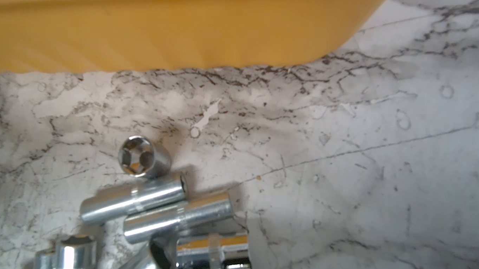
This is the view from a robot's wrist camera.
Give me the width of the thick socket at x=118, y=201, please. In metres, please. Leave out the unit.
=> 0.013
What's the real length of the thick socket at x=118, y=201, longest dimension, in metres? Leave out the unit.
=> 0.052
What's the camera depth reading for the thick socket at x=118, y=201, in metres? Leave out the unit.
=> 0.108
